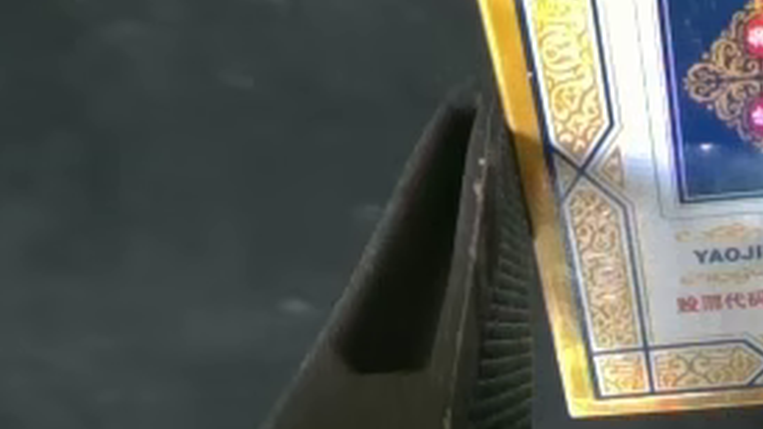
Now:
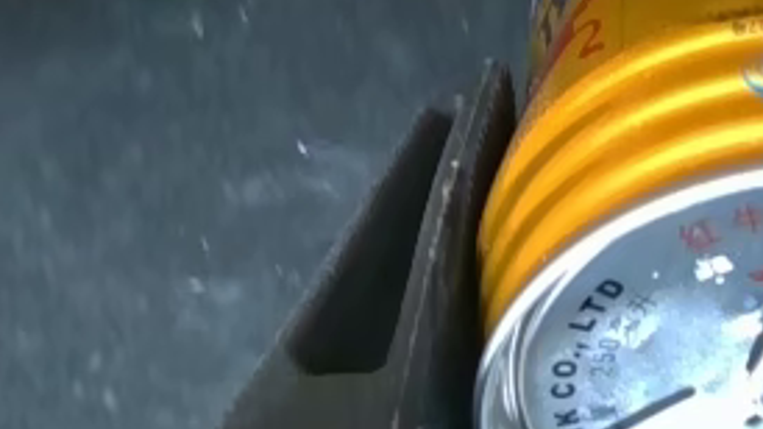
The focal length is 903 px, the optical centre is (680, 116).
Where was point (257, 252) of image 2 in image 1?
out of view
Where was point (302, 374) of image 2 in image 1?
on the gripper
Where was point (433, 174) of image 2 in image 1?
on the gripper
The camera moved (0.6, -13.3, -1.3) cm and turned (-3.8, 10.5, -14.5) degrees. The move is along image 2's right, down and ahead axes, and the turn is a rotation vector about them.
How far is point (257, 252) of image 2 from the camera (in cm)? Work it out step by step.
Same point in image 1: out of view, so can't triangulate
Depth by eye ≈ 17.7 cm
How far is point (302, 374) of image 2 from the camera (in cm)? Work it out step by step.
Same point in image 1: it moves with the camera, so can't triangulate
Depth by eye ≈ 7.8 cm
